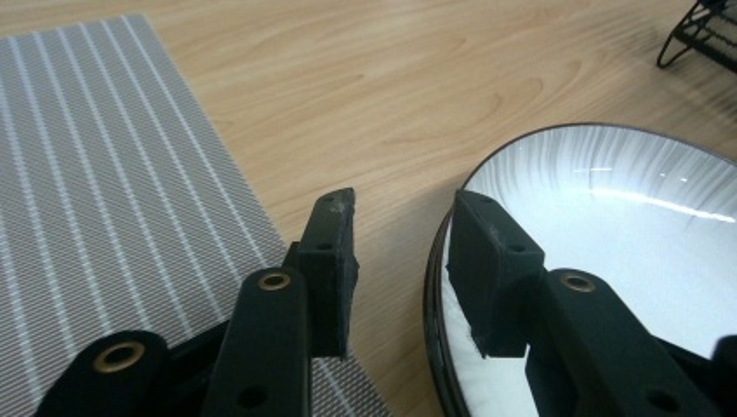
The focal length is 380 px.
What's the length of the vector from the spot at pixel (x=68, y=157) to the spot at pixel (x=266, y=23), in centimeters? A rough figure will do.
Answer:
16
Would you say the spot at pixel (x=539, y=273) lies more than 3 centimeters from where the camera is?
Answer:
yes
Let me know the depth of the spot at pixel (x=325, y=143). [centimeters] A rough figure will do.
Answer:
21
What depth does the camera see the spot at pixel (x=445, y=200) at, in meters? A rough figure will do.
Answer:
0.20
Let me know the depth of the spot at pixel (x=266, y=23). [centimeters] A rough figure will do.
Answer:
27
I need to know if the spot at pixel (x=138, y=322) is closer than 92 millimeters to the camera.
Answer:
no
